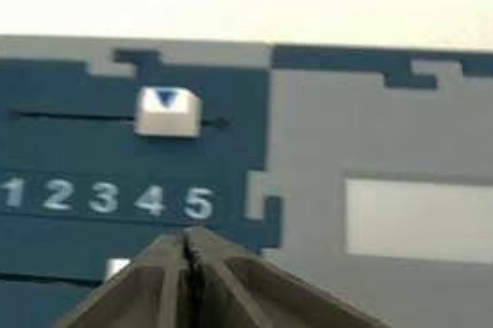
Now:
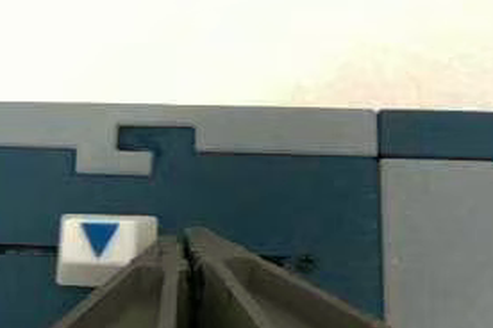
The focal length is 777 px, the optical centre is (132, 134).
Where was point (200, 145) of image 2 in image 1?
[163, 60]
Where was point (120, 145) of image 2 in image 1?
[114, 60]
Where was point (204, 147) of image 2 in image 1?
[165, 61]
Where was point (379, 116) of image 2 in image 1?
[273, 47]
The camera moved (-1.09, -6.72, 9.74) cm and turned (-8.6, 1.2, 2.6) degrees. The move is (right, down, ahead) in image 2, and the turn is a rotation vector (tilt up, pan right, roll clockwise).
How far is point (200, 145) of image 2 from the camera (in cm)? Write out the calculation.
Same point in image 1: (163, 60)
Lens distortion: small
Corrected for the turn = (163, 60) rotated by (8.6, -1.2, -2.6) degrees = (141, -61)
Shift in y = -61 − 145 = -206 px
Pixels from centre = -61 − 134 = -195 px
Depth = (focal length × move down − pixels from centre × move ahead) / shift = (777 × (-6.72) − (-195) × 9.74) / (-206) = (-5221.44 − (-1899.3)) / (-206) = -3322.14 / (-206) = 16.1 cm
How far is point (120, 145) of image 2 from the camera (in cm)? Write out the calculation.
Same point in image 1: (114, 60)
Lens distortion: small
Corrected for the turn = (114, 60) rotated by (8.6, -1.2, -2.6) degrees = (91, -59)
Shift in y = -59 − 145 = -204 px
Pixels from centre = -59 − 134 = -193 px
Depth = (focal length × move down − pixels from centre × move ahead) / shift = (777 × (-6.72) − (-193) × 9.74) / (-204) = (-5221.44 − (-1879.82)) / (-204) = -3341.62 / (-204) = 16.4 cm
